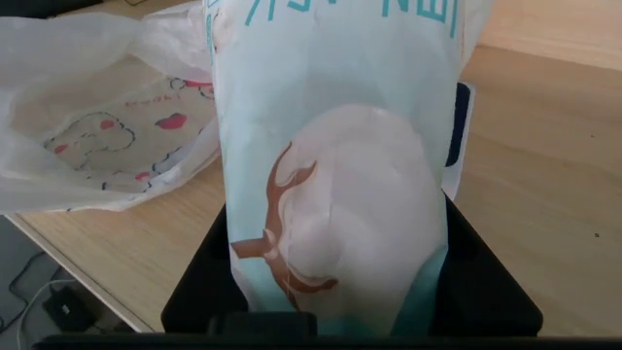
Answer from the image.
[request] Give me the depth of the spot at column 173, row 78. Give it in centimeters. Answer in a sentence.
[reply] Relative to the camera, the spot at column 173, row 78 sits at a depth of 39.9 centimeters.
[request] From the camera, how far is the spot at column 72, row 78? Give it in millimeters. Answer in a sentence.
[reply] The distance between the lens and the spot at column 72, row 78 is 383 millimeters.
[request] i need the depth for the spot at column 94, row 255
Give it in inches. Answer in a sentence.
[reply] In this image, the depth of the spot at column 94, row 255 is roughly 9.3 inches.
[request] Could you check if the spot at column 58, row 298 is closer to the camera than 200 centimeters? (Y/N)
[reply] Y.
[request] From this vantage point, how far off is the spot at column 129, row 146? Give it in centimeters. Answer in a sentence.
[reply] The spot at column 129, row 146 is at a depth of 31.9 centimeters.
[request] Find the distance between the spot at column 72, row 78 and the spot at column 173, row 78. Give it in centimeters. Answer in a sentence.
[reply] From the spot at column 72, row 78 to the spot at column 173, row 78 it is 11.8 centimeters.
